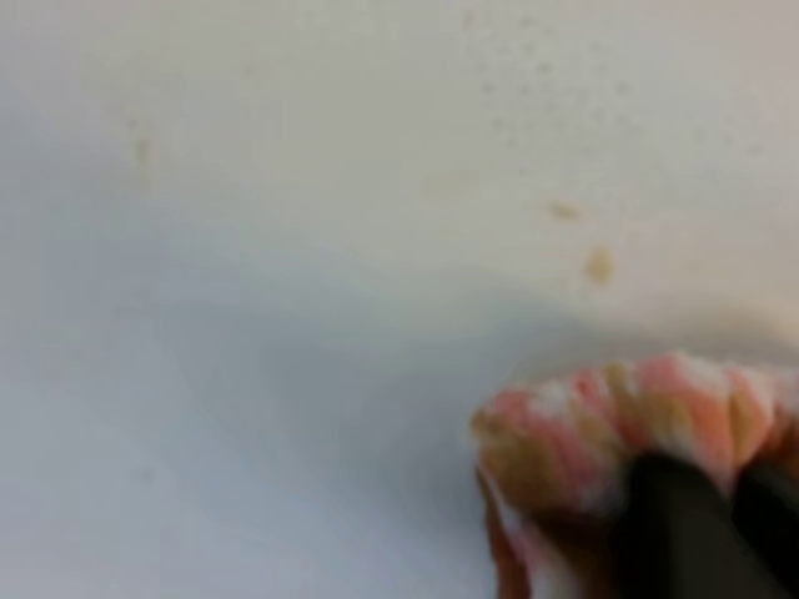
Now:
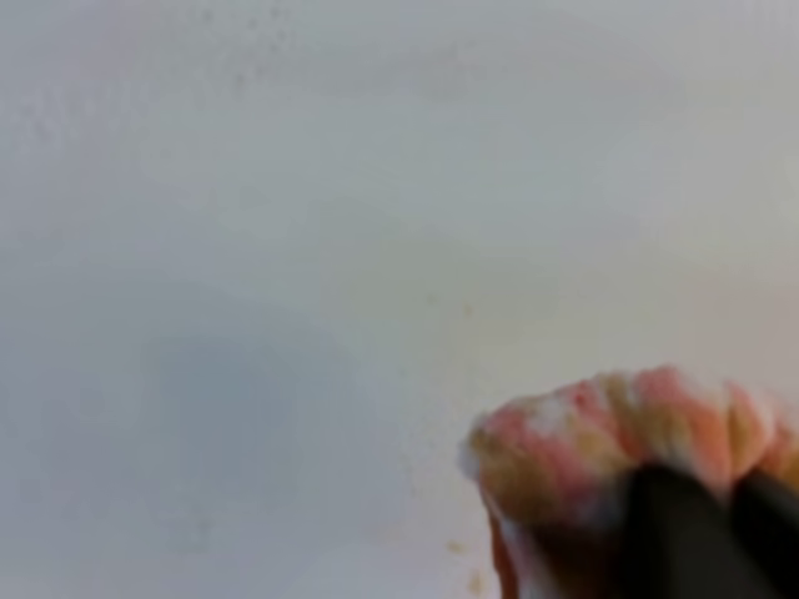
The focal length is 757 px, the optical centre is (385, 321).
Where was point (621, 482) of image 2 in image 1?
on the gripper
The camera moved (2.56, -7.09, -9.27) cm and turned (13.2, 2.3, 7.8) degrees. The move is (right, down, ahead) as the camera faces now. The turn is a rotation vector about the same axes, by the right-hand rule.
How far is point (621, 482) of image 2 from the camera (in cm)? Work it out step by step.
Match in image 1: it moves with the camera, so can't triangulate
Depth by eye ≈ 9.3 cm
